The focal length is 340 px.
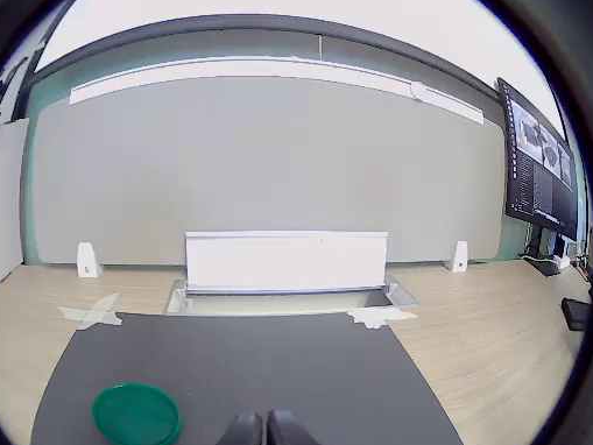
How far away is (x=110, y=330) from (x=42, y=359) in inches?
4.78

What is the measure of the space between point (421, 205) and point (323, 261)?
20.3 centimetres

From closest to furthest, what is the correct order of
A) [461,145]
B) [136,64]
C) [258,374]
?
[258,374] → [136,64] → [461,145]

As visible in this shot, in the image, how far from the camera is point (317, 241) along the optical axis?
49.8cm

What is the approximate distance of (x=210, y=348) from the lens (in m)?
0.318

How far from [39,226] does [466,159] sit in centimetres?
82.7

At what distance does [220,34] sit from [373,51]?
0.279 metres

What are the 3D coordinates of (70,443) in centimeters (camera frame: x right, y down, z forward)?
(-18.3, 17.7, 12.2)

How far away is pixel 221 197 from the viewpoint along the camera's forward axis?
0.476m

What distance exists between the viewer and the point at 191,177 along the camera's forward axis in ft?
1.510

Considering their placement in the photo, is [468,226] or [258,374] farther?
[468,226]

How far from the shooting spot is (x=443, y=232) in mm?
559

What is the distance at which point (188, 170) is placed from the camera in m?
0.457

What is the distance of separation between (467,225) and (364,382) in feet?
1.418

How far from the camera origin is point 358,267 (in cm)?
51.7

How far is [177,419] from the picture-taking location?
202 mm

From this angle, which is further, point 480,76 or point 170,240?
point 480,76

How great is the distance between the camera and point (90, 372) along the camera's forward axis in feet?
0.764

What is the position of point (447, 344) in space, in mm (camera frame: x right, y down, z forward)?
(190, 143, 332)

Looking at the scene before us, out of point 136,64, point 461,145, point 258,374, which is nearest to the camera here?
point 258,374

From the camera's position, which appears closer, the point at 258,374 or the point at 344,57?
the point at 258,374

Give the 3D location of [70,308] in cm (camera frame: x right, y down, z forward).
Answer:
(-31.4, 11.3, 33.9)

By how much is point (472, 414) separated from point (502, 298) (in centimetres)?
32.2
